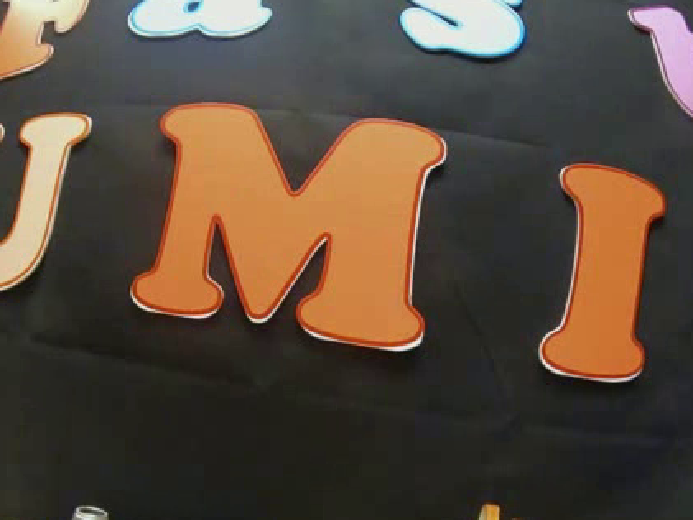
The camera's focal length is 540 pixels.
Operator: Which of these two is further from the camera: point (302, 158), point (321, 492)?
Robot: Point (302, 158)
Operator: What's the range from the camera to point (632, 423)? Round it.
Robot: 18 cm
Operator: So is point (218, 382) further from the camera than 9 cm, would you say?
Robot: Yep
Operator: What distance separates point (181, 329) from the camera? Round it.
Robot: 18 cm
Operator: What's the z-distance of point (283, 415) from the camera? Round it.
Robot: 18 cm
